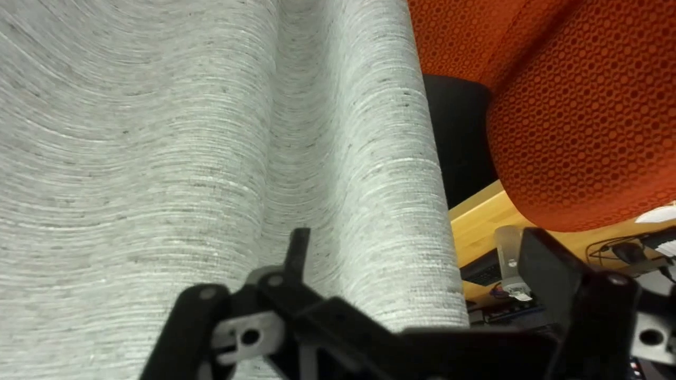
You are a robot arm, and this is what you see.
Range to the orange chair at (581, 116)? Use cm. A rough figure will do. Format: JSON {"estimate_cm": 61}
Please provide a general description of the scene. A light grey fabric with soft vertical folds fills the left and centre of the view. To the right there is an orange mesh item resembling part of a chair, with a light wooden surface and assorted objects and cables below it. Black gripper parts are visible along the bottom edge.
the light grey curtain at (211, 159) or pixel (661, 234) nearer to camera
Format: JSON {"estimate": "light grey curtain at (211, 159)"}
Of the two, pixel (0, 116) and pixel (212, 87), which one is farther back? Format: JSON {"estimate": "pixel (212, 87)"}
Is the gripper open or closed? It appears to be open.
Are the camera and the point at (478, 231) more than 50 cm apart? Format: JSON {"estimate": true}
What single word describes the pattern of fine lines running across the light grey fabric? Striped
